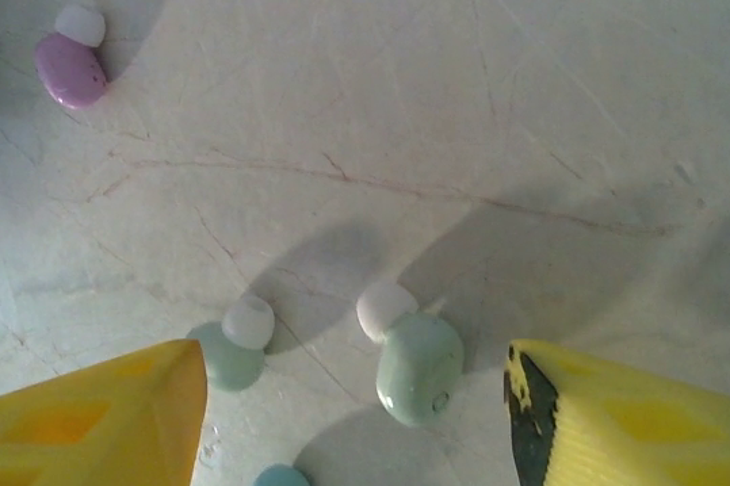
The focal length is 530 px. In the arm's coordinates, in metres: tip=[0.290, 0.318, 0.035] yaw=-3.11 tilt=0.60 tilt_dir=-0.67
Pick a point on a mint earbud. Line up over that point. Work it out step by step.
Mint earbud: pixel (417, 366)
Where the gripper would land: (397, 328)
Offset right in the image ~ 0.006 m
Offset up in the image ~ -0.006 m
Image right, in the arm's axes = (cos(yaw), sin(yaw)) = (cos(-3.11), sin(-3.11)) = (-1.000, -0.032)
Image up, in the arm's axes = (-sin(yaw), cos(yaw)) = (0.032, -1.000)
Move = offset right * image right + offset up * image up = 0.006 * (-1.000, -0.032) + (-0.006) * (0.032, -1.000) = (-0.006, 0.006) m
New position = tip + move = (0.290, 0.318) + (-0.006, 0.006) = (0.284, 0.324) m
Distance to move = sqrt((-0.006)**2 + 0.006**2) = 0.008 m
Lined up already (within 0.02 m)? 0.008 < 0.02, so yes
